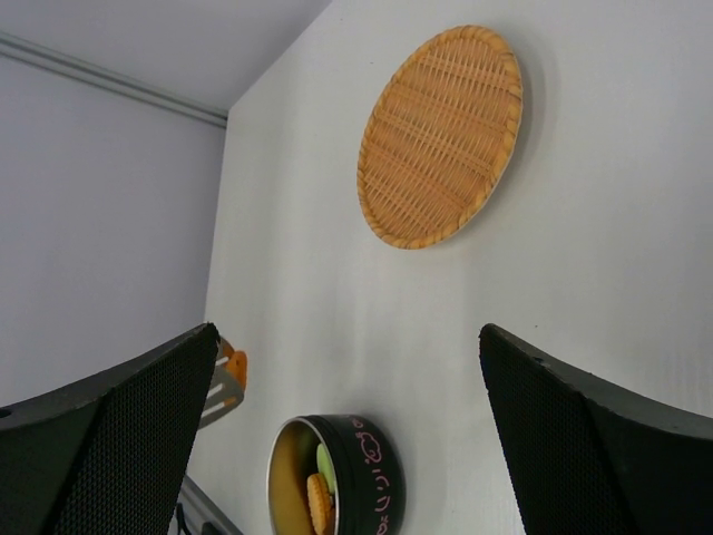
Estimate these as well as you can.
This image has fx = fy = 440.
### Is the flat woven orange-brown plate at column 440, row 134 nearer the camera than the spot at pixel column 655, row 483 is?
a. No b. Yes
a. No

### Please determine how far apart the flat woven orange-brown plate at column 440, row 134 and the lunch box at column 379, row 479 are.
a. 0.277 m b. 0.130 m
a. 0.277 m

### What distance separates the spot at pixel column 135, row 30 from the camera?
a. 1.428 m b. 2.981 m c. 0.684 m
c. 0.684 m

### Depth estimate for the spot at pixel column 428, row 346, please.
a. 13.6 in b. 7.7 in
a. 13.6 in

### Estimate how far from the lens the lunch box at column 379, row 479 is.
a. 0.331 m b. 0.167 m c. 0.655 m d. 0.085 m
a. 0.331 m

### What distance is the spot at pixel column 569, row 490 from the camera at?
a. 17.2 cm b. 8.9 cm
b. 8.9 cm

